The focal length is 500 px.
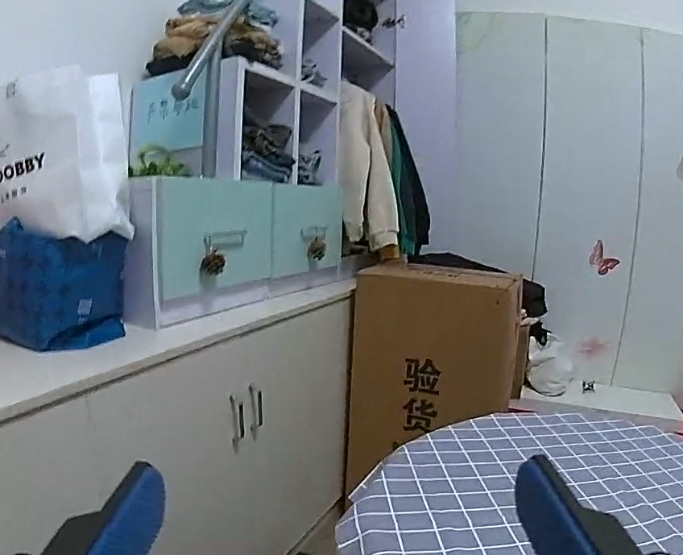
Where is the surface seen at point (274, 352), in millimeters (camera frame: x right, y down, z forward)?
(-152, 168, 1103)

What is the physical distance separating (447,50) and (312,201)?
0.997 m

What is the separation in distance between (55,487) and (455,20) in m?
2.098

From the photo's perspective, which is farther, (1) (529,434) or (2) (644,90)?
(2) (644,90)

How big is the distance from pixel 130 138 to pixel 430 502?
118.8 centimetres

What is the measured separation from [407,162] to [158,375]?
4.026 ft

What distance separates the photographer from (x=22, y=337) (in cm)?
75.8

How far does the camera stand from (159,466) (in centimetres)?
78.0

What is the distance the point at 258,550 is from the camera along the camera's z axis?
3.580ft

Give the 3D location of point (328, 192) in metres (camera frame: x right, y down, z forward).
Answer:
(-0.038, -0.249, 1.441)

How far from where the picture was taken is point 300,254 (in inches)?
53.08

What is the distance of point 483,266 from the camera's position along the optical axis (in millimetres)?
1871

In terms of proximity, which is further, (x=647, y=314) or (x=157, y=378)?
(x=647, y=314)

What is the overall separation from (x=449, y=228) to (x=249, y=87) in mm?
1027

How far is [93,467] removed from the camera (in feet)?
2.112

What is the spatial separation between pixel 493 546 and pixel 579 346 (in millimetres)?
1622

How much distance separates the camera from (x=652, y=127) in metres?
1.594

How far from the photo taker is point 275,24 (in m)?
1.285

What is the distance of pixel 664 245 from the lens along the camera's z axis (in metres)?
1.623

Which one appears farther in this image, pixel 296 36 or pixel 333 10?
pixel 333 10

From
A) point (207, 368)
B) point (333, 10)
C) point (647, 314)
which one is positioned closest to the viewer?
point (207, 368)

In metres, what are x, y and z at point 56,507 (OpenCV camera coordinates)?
(-0.416, 0.323, 0.575)

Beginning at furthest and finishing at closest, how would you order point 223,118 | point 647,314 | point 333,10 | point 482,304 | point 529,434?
point 647,314
point 333,10
point 482,304
point 223,118
point 529,434
